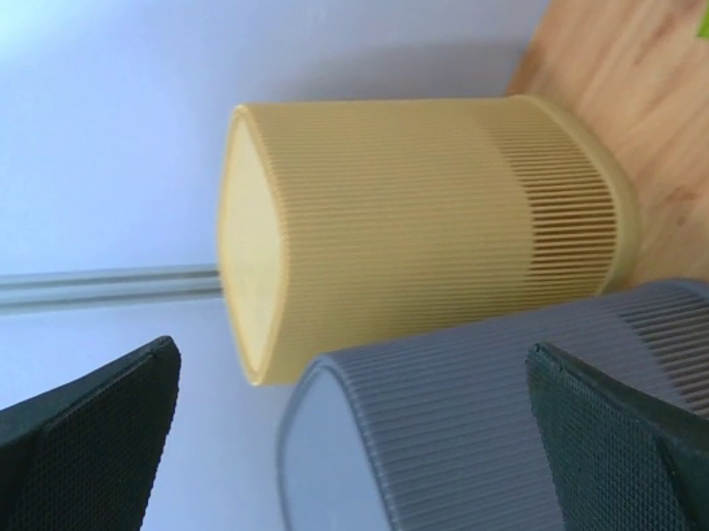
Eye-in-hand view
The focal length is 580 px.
**Question:** How far is the point at x=54, y=425 from me, looking through this camera? A rough figure will do.
**Answer:** Around 85 mm.

**Question:** From the camera, how far is the point at x=132, y=472? A rough figure will do.
**Answer:** Depth: 113 mm.

**Question:** which is nearer, the point at x=287, y=233 or the point at x=478, y=441
**Answer:** The point at x=478, y=441 is in front.

